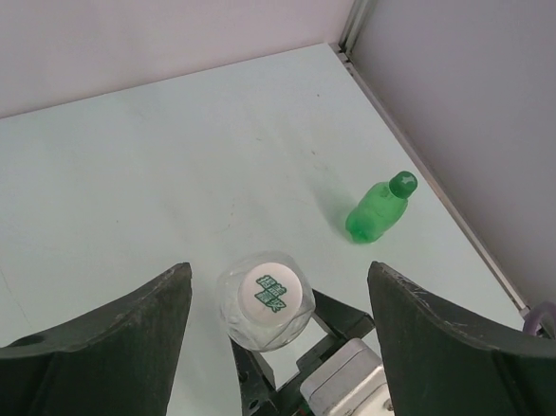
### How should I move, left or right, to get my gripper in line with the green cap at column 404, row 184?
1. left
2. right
2

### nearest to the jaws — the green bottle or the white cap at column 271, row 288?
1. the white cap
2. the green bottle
1

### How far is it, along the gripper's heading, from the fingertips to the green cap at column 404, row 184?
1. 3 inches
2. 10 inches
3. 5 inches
2

